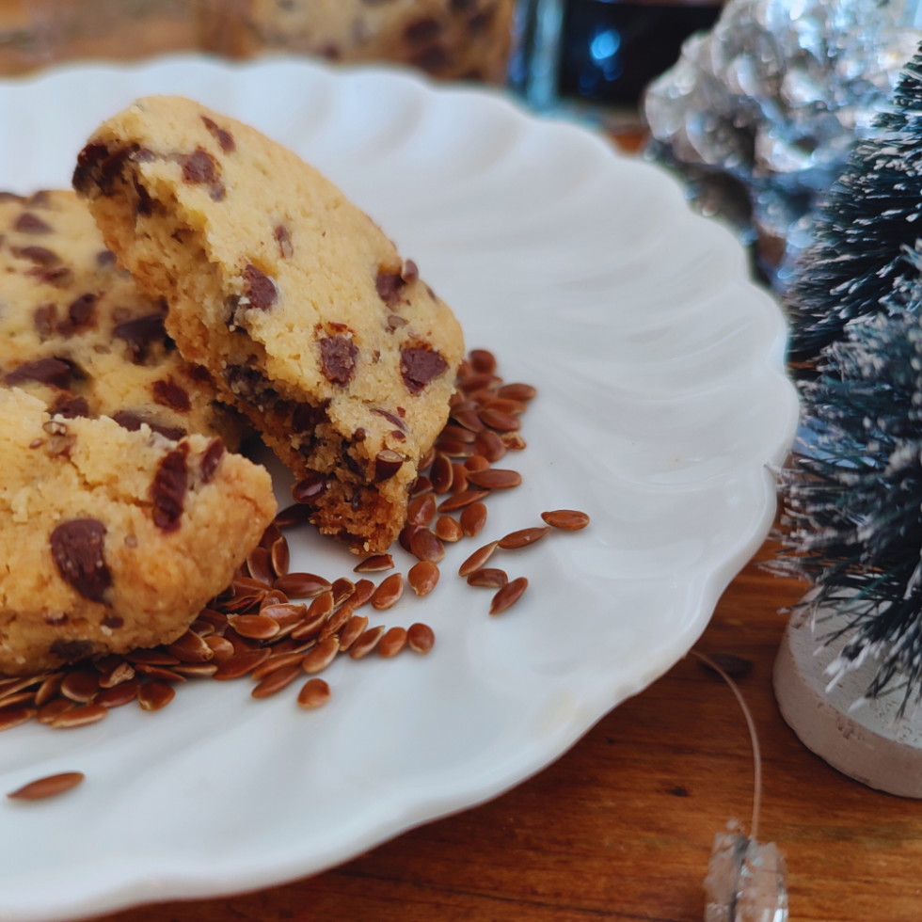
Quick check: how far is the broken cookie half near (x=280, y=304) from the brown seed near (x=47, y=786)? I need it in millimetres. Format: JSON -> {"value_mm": 42}
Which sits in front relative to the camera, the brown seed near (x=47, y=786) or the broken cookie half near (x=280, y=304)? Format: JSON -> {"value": "brown seed"}
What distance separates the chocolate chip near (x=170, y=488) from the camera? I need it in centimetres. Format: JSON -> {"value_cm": 9.2}
